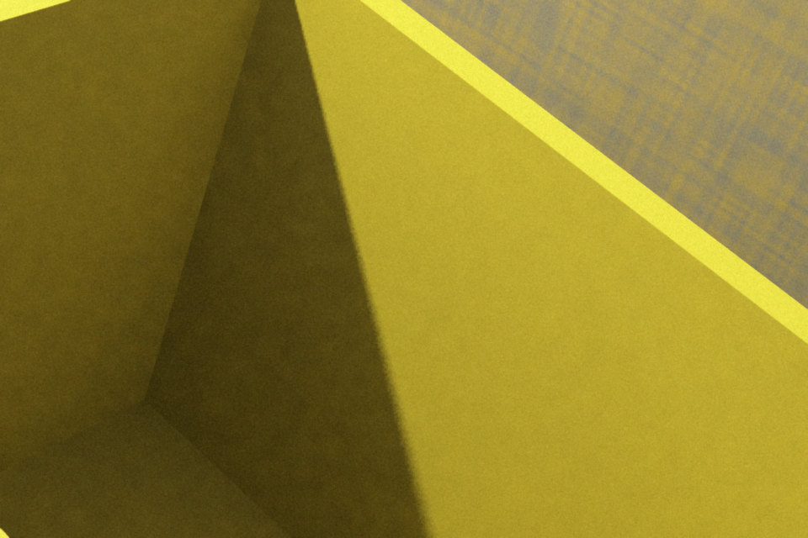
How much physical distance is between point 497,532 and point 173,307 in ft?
0.40

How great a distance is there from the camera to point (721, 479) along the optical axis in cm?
44.4

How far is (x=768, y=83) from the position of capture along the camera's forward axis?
2.939 feet

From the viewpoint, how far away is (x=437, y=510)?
512 mm

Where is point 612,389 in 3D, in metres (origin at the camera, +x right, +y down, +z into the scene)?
(0.050, 0.029, 0.457)

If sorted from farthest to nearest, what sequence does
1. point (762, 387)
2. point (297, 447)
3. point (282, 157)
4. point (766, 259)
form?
point (766, 259), point (297, 447), point (282, 157), point (762, 387)

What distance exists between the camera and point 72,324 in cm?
52.2

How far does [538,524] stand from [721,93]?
464 millimetres

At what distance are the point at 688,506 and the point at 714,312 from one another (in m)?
0.05

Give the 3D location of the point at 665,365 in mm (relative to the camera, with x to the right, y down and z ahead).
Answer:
(61, 22, 444)

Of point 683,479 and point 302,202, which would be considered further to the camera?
point 302,202

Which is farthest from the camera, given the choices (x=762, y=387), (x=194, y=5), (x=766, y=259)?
(x=766, y=259)

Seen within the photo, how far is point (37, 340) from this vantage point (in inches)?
20.23

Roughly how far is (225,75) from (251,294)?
0.218 feet

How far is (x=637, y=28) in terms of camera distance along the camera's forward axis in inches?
36.29

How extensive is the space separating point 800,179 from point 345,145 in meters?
0.47

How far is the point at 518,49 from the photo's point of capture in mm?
964

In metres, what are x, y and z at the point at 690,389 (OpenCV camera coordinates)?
(0.066, 0.028, 0.441)

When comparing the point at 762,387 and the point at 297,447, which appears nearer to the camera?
the point at 762,387

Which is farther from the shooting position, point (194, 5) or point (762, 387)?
point (194, 5)

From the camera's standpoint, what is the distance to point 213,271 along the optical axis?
1.772ft

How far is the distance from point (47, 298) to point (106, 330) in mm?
37

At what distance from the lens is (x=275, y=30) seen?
492 mm
